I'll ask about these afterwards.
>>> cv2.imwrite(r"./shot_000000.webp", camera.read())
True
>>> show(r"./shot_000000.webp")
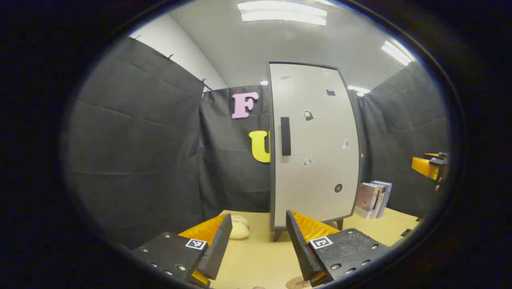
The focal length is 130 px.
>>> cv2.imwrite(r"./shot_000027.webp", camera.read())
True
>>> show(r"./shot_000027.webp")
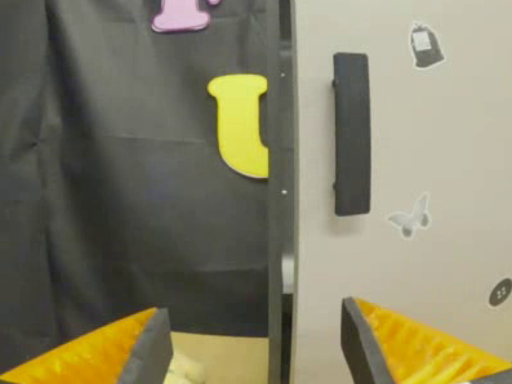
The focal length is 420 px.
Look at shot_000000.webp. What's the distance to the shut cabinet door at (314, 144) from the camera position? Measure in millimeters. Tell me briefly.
Maybe 412 mm.
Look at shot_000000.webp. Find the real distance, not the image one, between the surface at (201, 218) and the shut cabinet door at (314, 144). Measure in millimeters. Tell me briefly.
I'd say 1109 mm.
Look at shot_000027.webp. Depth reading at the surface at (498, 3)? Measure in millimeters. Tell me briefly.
Roughly 356 mm.
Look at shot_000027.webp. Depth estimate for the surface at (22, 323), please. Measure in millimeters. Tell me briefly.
Close to 882 mm.
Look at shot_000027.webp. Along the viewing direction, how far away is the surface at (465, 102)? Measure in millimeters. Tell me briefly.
Close to 366 mm.
